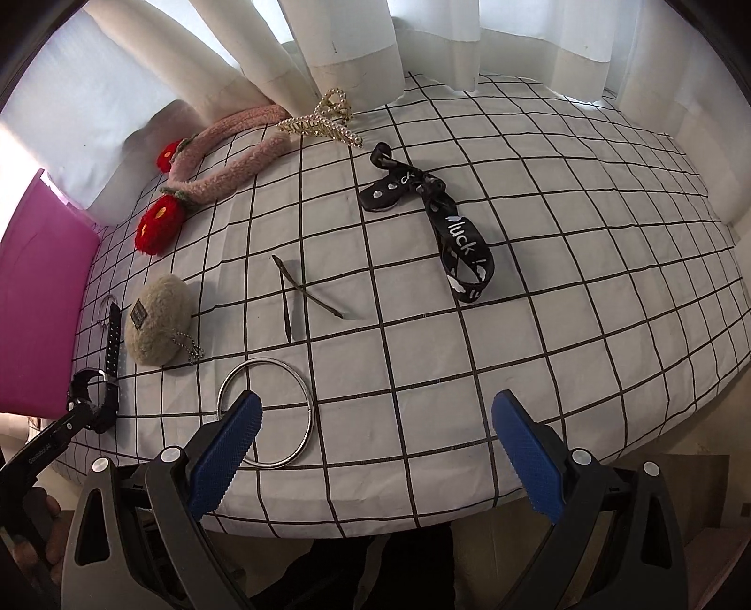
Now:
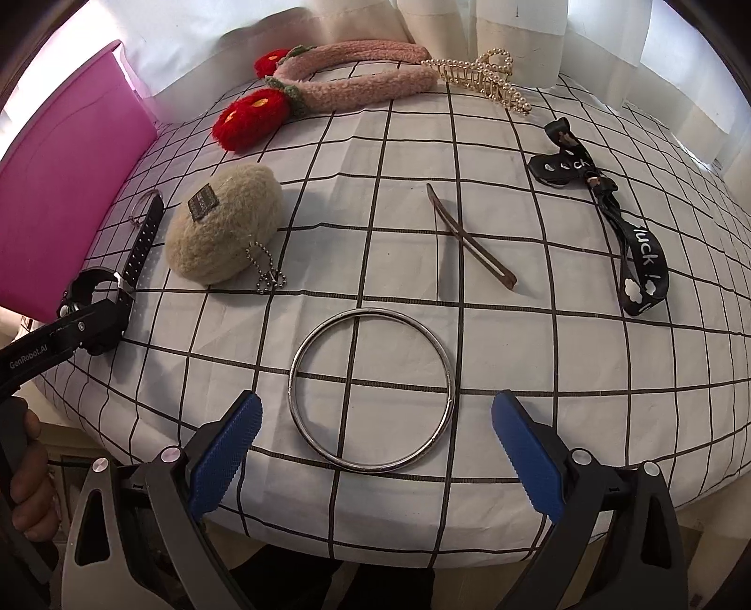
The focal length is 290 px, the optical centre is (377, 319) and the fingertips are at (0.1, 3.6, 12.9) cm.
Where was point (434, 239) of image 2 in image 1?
[285, 296]
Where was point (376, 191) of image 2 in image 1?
[246, 268]
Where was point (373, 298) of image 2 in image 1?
[253, 351]
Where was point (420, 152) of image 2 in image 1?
[275, 222]
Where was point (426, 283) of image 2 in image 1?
[284, 331]
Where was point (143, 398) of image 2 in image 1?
[141, 453]
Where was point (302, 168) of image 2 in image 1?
[199, 261]
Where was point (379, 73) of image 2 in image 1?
[243, 153]
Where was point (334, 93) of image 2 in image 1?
[209, 187]
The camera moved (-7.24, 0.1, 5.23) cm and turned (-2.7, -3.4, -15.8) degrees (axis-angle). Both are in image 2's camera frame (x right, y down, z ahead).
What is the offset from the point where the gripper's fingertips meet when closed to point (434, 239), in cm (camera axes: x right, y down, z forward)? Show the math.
In image 1: (285, 296)
Lens distortion: small
Without the rotation = (285, 296) rotated by (2.7, 3.4, 15.8) degrees = (314, 261)
Parallax in x = 314 - 434 = -120 px
Pixels from centre = 314 - 377 = -63 px
Depth = (focal length * move right - pixels from centre * move ahead) / parallax = (290 * (-7.24) - (-63) * 5.23) / (-120) = (-2099.6 - (-329.49)) / (-120) = -1770.11 / (-120) = 14.8 cm
Right of the camera = (x - centre x) * depth / focal length = (434 - 377) * 14.8 / 290 = 2.9 cm
Down from the camera = (y - centre y) * depth / focal length = (239 - 319) * 14.8 / 290 = -4.1 cm
From the fingertips = (right, down, depth) - fingertips = (2.9, -4.1, 14.8) - (0.1, 3.6, 12.9) = (2.8, -7.7, 1.9) cm
Between the fingers? no
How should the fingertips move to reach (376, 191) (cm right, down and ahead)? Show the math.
In image 1: (246, 268)
Lens distortion: too large to triangulate
Depth by eye: about 15.6 cm
Right of the camera: about 0.0 cm
Down from the camera: about -7.4 cm
From the fingertips = (right, down, depth) - fingertips = (0.0, -7.4, 15.6) - (0.1, 3.6, 12.9) = (-0.1, -11.0, 2.7) cm
Between the fingers? no
